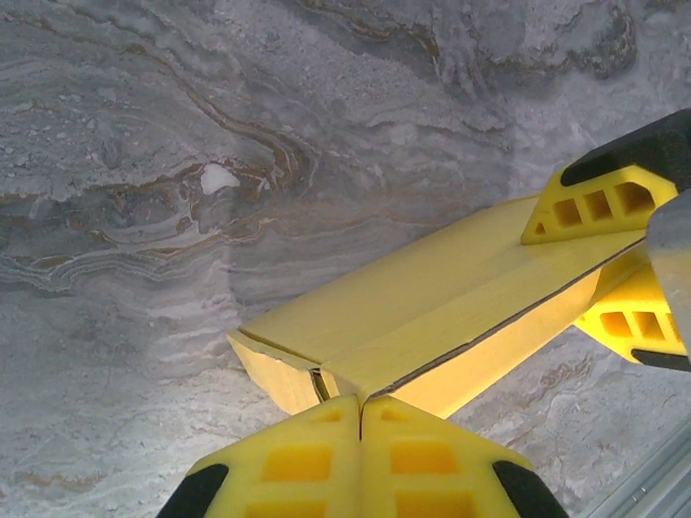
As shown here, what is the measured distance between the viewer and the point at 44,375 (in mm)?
200

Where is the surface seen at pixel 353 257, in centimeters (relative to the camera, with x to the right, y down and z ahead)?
(0.2, -0.1, 26.7)

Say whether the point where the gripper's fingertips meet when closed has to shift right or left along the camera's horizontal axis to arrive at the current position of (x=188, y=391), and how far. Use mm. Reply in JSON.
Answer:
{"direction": "left", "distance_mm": 86}

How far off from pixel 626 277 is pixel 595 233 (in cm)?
2.6

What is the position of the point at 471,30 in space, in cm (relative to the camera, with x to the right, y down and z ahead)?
(9.9, -18.9, 34.6)

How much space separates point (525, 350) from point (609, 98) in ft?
1.202

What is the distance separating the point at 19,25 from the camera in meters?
0.230

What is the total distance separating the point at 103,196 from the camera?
22.5 cm

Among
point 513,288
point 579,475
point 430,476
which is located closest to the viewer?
point 430,476

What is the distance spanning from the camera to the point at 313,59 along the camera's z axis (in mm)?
289

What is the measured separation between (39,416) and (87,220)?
97 millimetres

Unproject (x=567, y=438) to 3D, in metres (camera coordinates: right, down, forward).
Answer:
(0.151, 0.125, 0.292)

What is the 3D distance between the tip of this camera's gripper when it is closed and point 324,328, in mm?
61

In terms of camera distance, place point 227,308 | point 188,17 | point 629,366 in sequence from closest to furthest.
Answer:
point 227,308 < point 188,17 < point 629,366

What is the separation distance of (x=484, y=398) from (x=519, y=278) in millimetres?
171

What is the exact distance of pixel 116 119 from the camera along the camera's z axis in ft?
0.774

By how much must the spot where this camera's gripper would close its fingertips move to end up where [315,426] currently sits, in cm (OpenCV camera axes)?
(-0.7, -0.5, -1.8)

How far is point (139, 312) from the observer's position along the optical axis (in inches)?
8.64

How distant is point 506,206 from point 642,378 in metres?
0.183

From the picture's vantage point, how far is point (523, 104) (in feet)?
1.142

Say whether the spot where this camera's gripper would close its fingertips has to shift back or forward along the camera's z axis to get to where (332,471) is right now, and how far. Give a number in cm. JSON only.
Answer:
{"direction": "back", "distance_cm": 3.1}

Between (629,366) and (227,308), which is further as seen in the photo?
(629,366)

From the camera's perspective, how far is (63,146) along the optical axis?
0.735 ft

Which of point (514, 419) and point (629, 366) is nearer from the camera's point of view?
point (514, 419)

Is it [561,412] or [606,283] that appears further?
[561,412]

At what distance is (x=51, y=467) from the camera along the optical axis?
0.633 ft
